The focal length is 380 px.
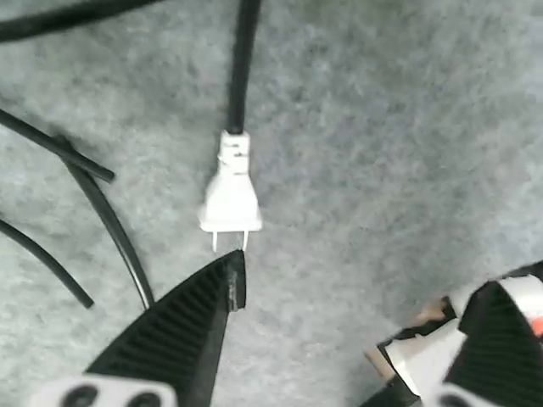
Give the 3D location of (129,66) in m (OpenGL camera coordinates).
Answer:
(-0.043, 0.042, -0.121)

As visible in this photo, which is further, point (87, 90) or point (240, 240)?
point (240, 240)

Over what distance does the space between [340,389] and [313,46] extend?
0.851ft

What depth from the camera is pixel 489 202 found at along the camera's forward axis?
185mm

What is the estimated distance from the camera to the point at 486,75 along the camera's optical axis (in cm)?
14.3

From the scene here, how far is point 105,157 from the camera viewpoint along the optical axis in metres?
0.14

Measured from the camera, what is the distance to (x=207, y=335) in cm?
9.6

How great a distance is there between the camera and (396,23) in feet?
0.41

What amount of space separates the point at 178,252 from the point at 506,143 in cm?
14.9

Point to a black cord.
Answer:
(242,59)

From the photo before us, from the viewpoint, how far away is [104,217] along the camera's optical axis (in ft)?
0.50

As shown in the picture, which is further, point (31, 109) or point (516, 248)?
point (516, 248)

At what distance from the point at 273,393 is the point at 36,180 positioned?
222mm

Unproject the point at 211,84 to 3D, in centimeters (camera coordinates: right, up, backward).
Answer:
(-1.8, 3.9, -12.8)

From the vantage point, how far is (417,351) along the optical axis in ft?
0.79

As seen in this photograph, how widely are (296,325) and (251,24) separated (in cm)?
16.9

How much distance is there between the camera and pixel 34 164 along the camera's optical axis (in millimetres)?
136

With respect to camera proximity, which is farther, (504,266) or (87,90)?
(504,266)
